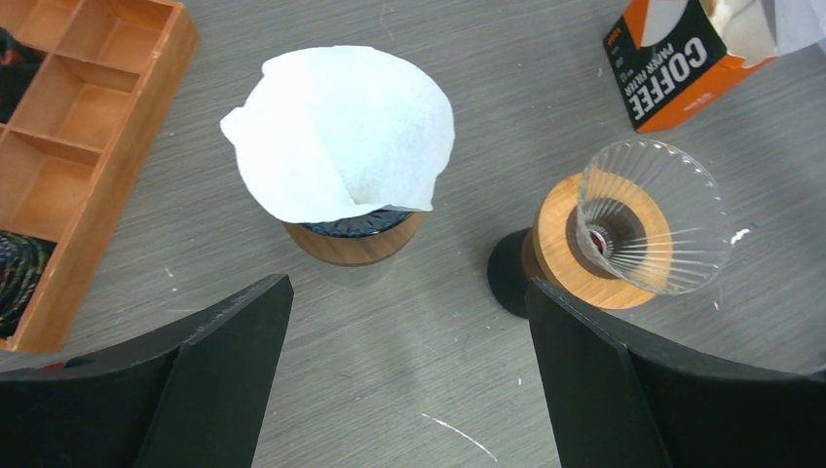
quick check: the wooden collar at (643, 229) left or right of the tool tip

right

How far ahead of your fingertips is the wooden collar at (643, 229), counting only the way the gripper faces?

11.2 centimeters

